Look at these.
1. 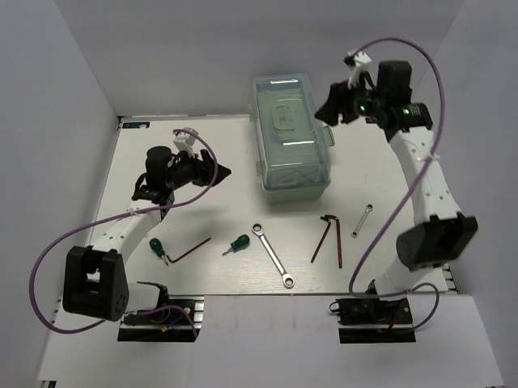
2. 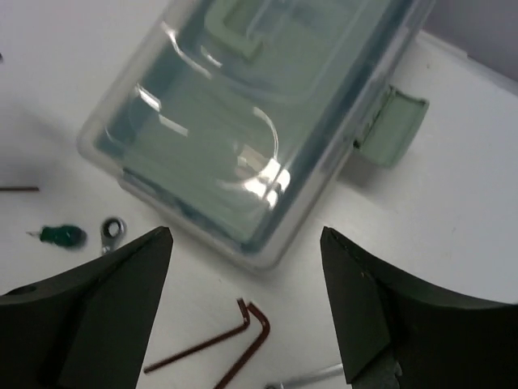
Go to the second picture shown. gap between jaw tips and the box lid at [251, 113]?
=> Around 0.124 metres.
